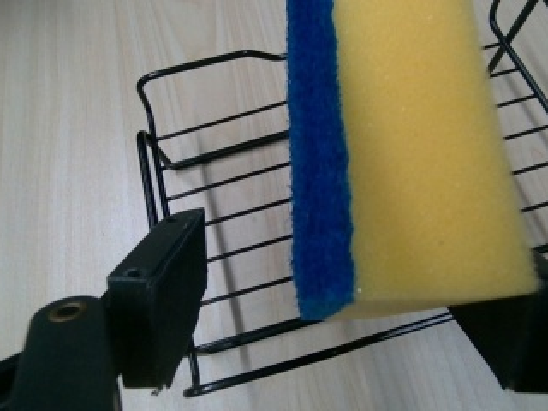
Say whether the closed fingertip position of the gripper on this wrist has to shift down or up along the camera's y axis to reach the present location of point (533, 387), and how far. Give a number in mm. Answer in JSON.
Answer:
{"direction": "down", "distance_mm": 28}

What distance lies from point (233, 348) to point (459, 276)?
0.485ft

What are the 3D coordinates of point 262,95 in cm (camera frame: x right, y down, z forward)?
(-0.7, -7.2, 24.2)

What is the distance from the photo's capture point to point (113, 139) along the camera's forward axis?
24.4 cm

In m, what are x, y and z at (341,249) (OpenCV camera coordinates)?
(0.011, 0.007, 0.059)

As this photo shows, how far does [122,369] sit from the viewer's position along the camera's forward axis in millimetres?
72

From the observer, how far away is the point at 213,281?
0.665 feet

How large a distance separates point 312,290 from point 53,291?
0.203m

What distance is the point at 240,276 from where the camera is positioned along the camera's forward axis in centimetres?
20.2

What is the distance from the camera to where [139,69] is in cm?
26.2

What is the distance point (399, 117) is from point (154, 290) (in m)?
0.055

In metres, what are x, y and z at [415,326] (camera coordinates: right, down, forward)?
(0.070, 0.060, 0.181)

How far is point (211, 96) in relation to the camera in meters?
0.246

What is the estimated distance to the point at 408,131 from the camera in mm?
66

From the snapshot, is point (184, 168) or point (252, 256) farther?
point (184, 168)

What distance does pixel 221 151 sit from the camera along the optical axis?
0.228 m

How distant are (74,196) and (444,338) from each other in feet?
0.735

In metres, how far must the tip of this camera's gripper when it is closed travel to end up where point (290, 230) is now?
0.097

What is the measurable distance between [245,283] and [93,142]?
13.8cm

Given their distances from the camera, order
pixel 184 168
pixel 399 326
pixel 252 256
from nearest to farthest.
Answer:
1. pixel 399 326
2. pixel 252 256
3. pixel 184 168

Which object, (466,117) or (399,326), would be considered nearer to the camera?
(466,117)

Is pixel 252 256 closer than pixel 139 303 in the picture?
No

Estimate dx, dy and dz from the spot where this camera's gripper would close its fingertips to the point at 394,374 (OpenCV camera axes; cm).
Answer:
(4.6, 7.4, 6.4)

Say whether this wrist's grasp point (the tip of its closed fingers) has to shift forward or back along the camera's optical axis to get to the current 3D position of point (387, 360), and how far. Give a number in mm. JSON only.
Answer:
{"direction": "forward", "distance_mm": 66}

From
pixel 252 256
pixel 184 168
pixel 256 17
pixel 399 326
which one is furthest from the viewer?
pixel 256 17

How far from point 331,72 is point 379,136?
0.050 feet

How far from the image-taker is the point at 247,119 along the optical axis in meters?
0.237
